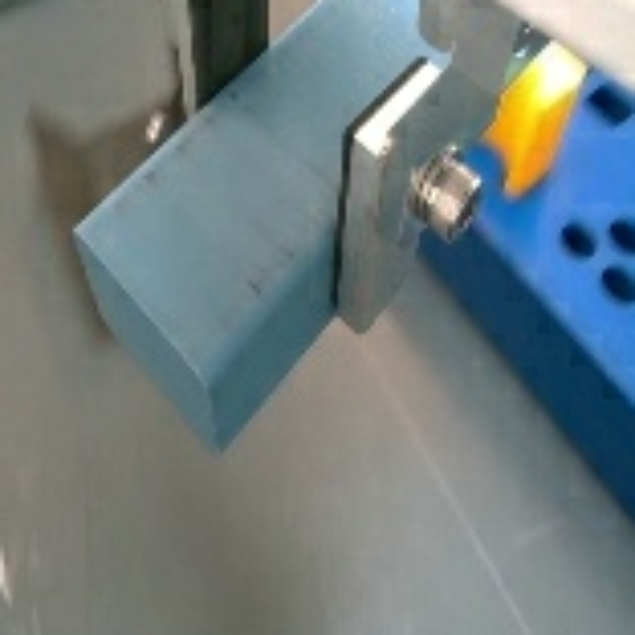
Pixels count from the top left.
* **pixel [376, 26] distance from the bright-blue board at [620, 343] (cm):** 22.0
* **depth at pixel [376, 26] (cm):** 15.0
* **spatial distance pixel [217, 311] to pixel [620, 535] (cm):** 28.4
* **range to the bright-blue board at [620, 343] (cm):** 31.6
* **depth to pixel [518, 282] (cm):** 33.5
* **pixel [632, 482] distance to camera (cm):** 32.0
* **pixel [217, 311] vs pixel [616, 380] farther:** pixel [616, 380]
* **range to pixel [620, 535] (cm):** 32.6
